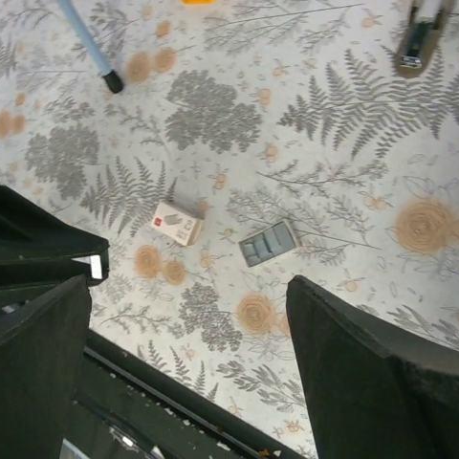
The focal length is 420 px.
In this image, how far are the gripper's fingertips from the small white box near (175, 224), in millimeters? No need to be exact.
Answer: 306mm
